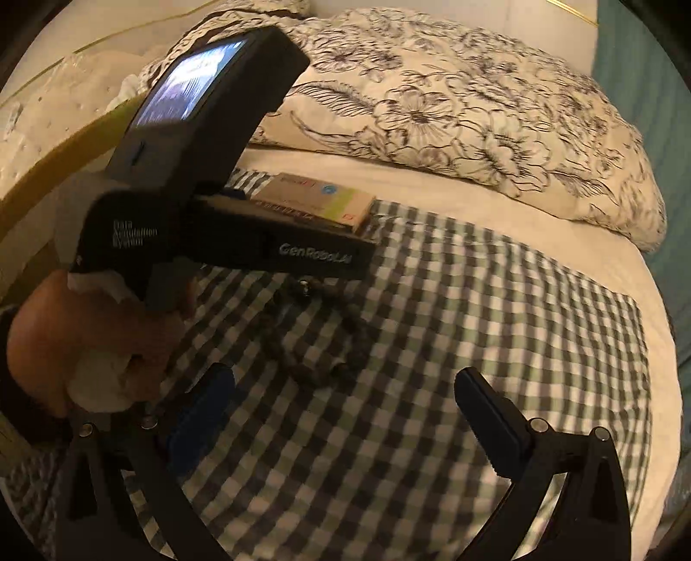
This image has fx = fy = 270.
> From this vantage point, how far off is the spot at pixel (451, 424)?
Depth: 0.132 m.
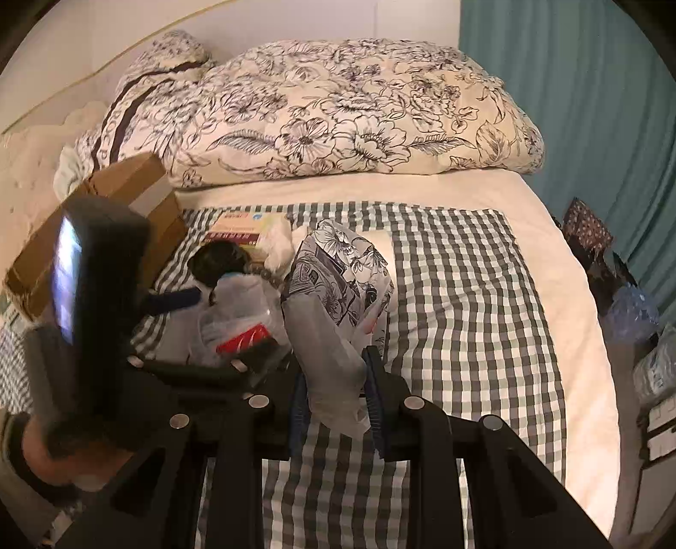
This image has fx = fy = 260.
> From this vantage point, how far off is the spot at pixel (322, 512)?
Depth: 0.142 m.
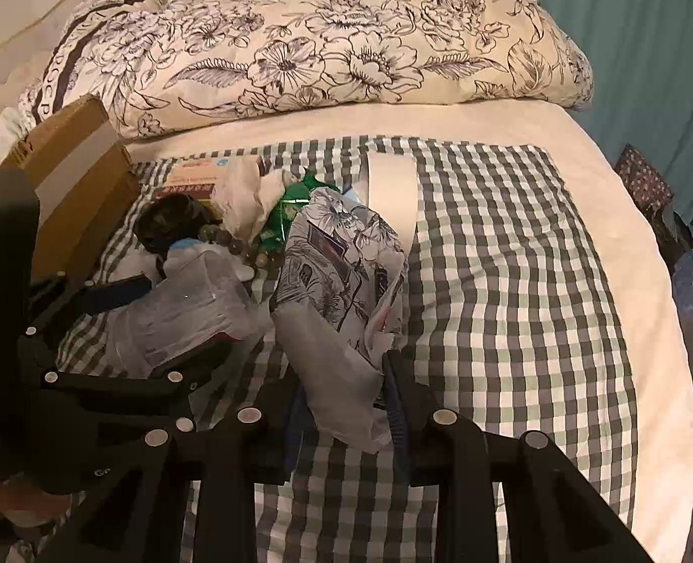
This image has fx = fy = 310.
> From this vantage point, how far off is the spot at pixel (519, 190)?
Depth: 0.258 m.
